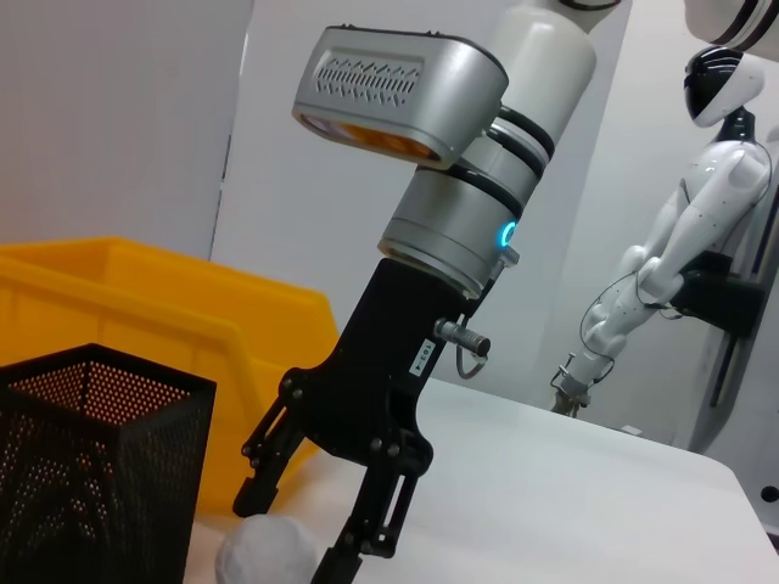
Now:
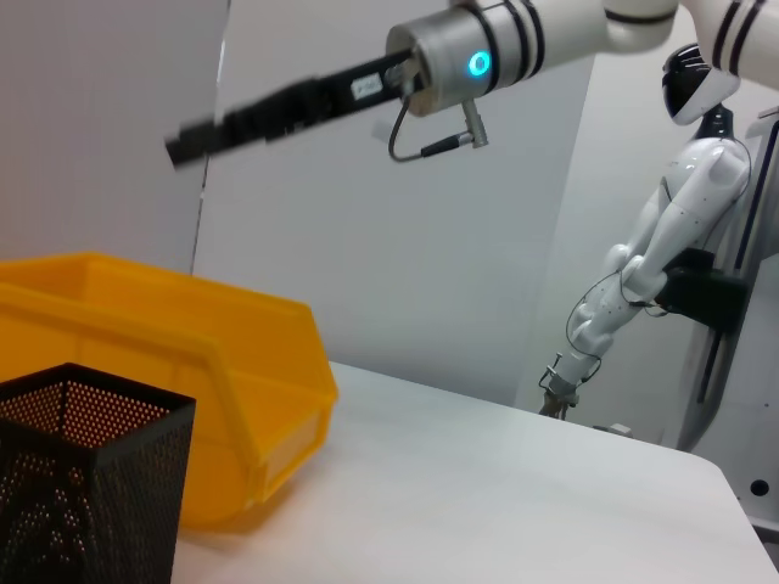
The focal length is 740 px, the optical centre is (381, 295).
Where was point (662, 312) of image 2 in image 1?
[677, 314]
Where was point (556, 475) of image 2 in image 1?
[568, 472]
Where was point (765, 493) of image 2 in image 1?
[774, 499]
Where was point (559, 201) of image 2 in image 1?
[578, 199]
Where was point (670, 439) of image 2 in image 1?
[681, 441]
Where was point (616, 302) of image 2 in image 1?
[631, 303]
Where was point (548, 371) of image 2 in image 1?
[560, 371]
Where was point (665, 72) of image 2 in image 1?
[687, 73]
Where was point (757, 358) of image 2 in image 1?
[772, 363]
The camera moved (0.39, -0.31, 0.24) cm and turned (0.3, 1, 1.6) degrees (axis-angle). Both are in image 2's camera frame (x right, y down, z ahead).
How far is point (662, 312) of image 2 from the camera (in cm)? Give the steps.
In image 1: (677, 314)
Lens distortion: small
Without the rotation = (677, 314) rotated by (-0.3, -1, -1.6) degrees = (663, 310)
Parallax in y = 310 - 312 = -2 px, too small to triangulate
Depth by eye ~ 243.6 cm
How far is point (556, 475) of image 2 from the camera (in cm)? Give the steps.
In image 1: (568, 472)
Lens distortion: small
Without the rotation = (568, 472) rotated by (-0.3, -1, -1.6) degrees = (559, 470)
Parallax in y = 470 - 475 = -5 px, too small to triangulate
Depth by eye ~ 63.9 cm
